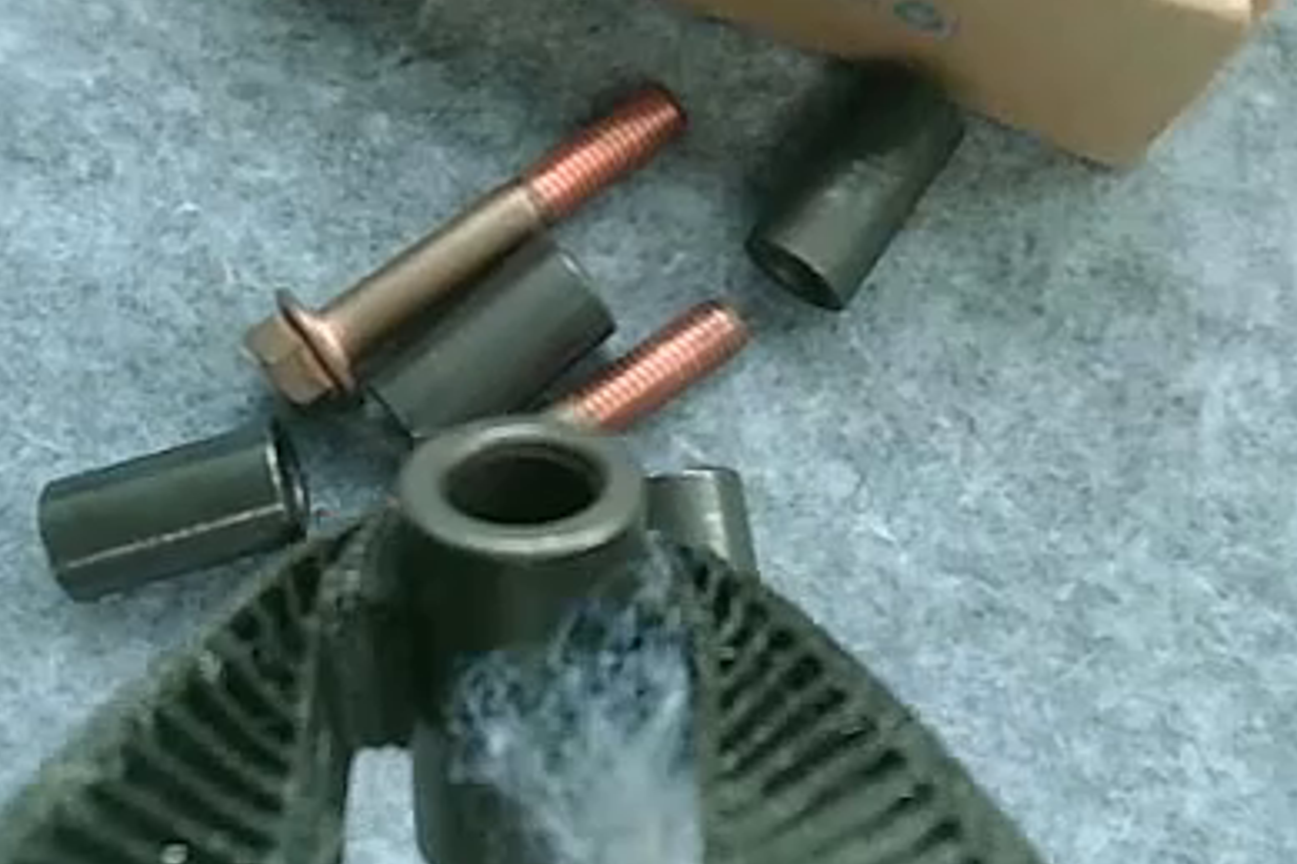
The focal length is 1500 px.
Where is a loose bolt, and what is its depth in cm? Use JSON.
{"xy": [458, 255], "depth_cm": 22.3}
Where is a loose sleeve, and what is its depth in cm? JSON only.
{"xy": [178, 508], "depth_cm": 20.8}
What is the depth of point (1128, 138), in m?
0.220
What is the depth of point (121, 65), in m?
0.242
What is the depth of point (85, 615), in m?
0.219
